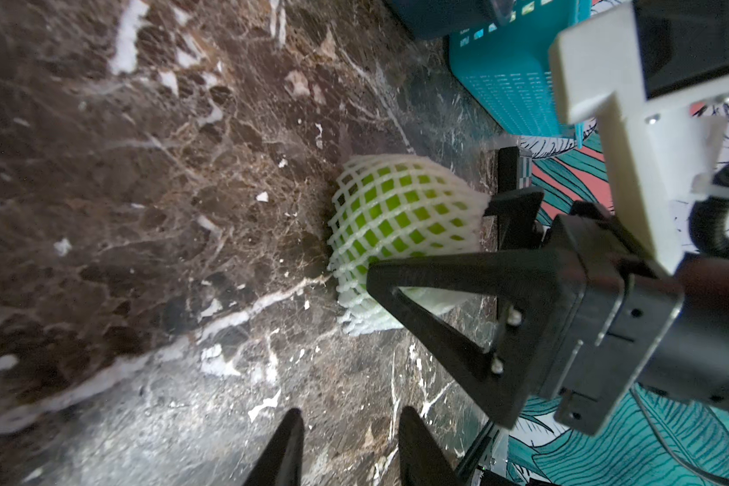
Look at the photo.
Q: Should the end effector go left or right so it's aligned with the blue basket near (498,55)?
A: My answer: right.
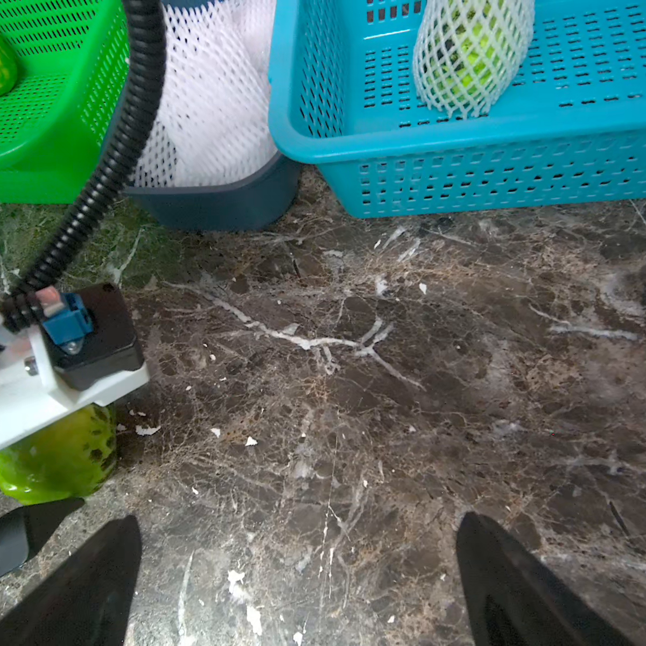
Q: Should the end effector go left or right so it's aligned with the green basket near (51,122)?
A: My answer: left.
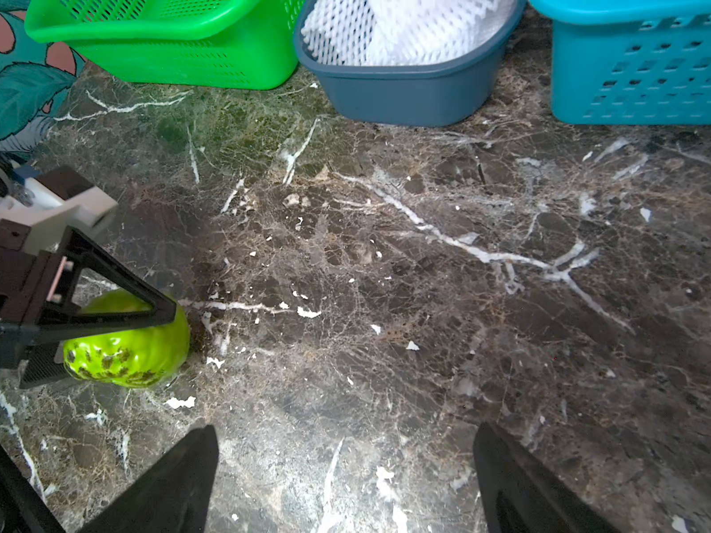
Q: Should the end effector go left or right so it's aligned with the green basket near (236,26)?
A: My answer: left.
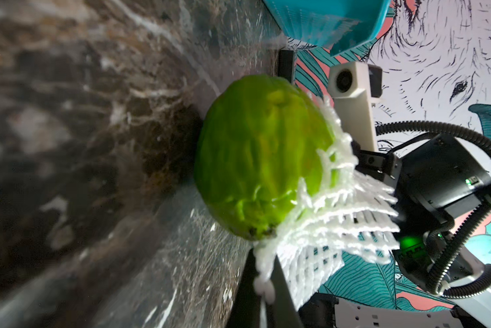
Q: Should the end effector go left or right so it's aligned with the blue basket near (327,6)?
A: My answer: right.
